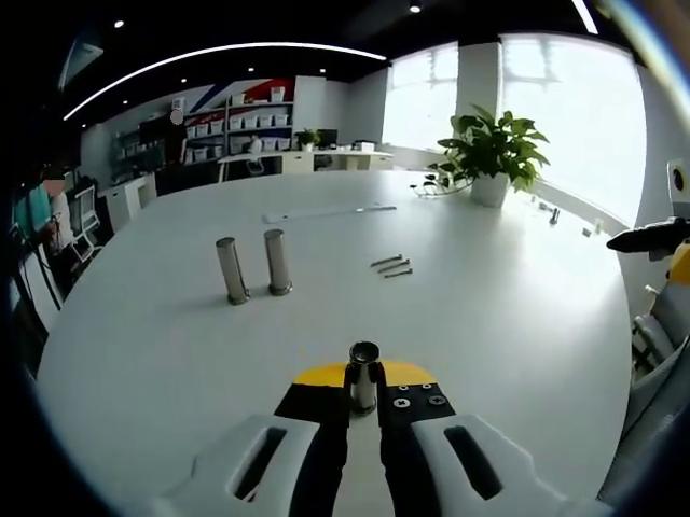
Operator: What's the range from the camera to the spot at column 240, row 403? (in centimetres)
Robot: About 11.7 cm.
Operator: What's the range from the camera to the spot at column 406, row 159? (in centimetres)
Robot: About 345.4 cm.
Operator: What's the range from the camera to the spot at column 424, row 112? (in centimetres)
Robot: About 292.9 cm.
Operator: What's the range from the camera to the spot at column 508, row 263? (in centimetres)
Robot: About 32.4 cm.
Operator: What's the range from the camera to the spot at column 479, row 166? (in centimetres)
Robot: About 60.6 cm.
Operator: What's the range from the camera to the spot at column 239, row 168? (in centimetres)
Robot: About 383.0 cm.
